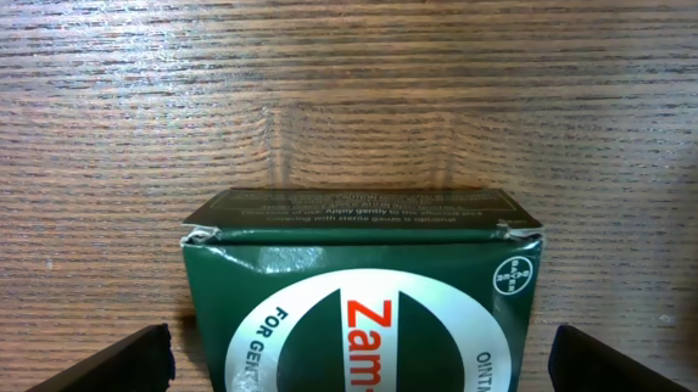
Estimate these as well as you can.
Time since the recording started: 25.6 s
<question>From the camera's point of view, which is nearer: the spot at pixel (537, 328) or the green box at (363, 314)? Answer in a sentence.</question>
<answer>From the camera's viewpoint, the closer of the spot at pixel (537, 328) and the green box at (363, 314) is the green box at (363, 314).</answer>
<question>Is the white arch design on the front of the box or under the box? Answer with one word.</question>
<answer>Front</answer>
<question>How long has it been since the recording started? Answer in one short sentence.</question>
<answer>It has been 25.6 s since the recording started.</answer>
<question>distance from camera to the spot at pixel (362, 76)? Answer in a sentence.</question>
<answer>In this image, the depth of the spot at pixel (362, 76) is roughly 8.5 cm.</answer>
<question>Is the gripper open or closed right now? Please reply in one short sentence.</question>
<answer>The gripper is open.</answer>
<question>How far apart, point to point, are the spot at pixel (537, 328) and the spot at pixel (560, 51)? Answer in a sentence.</question>
<answer>As the crow flies, the spot at pixel (537, 328) to the spot at pixel (560, 51) is 7.0 cm.</answer>
<question>Is the spot at pixel (560, 51) farther from the camera than the spot at pixel (649, 336), or is it the other way around? Answer in a sentence.</question>
<answer>In this photo, of the spot at pixel (560, 51) and the spot at pixel (649, 336), the more distant one is the spot at pixel (649, 336).</answer>
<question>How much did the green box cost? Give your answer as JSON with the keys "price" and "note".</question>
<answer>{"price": null, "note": "I can't tell the price from the photo."}</answer>
